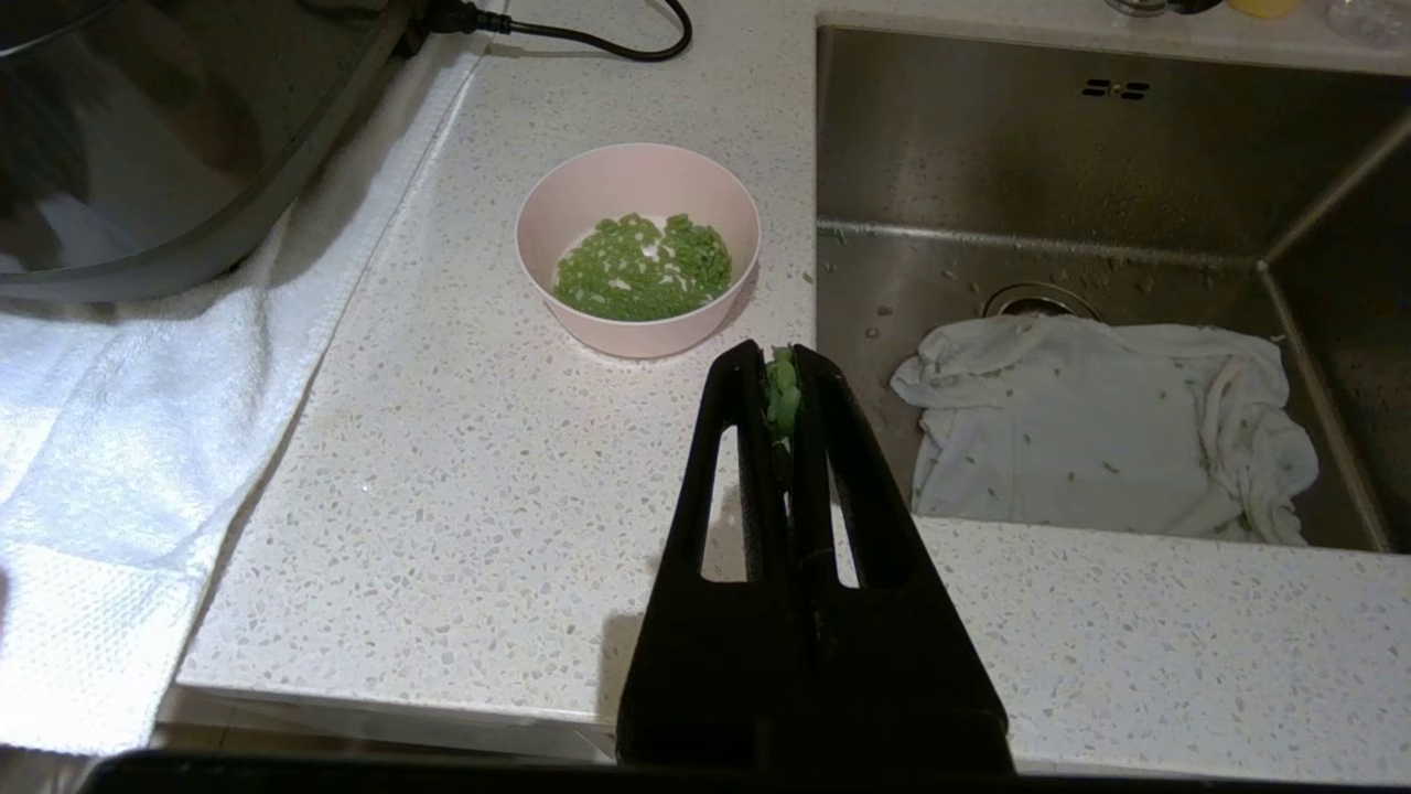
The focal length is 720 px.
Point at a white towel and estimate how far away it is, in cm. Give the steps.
Position in the image: (1105, 428)
Edge pixels: (925, 410), (1309, 441)
Apparent size = √((1309 - 925)² + (441 - 410)²) = 385 px
Actual size ≈ 30.7 cm
Depth = focal length · actual size / apparent size = 720 · 30.7 / 385 = 57.4 cm
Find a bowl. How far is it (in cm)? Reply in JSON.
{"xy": [654, 180], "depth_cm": 37.9}
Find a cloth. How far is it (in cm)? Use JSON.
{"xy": [154, 387], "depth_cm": 32.8}
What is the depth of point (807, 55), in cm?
48.0
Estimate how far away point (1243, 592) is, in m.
0.296
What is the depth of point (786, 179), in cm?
41.6
